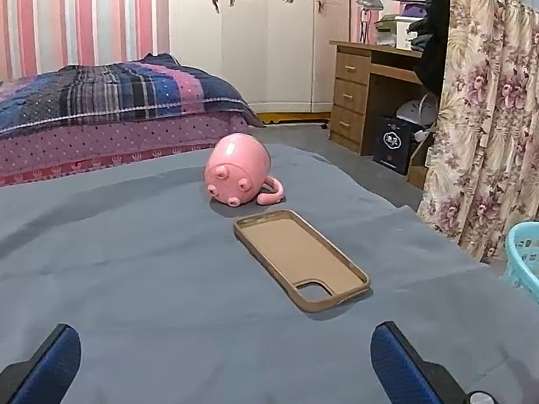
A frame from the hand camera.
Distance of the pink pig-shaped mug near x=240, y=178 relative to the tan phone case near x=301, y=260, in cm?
Approx. 13 centimetres.
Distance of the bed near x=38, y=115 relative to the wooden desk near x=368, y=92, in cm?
Approx. 187 centimetres.
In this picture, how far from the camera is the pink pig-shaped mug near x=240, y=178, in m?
Approx. 0.42 metres.
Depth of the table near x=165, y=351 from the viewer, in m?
Approx. 0.24 metres.
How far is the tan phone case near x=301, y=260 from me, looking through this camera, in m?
Approx. 0.34 metres.
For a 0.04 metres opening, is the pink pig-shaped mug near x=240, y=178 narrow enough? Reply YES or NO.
NO.
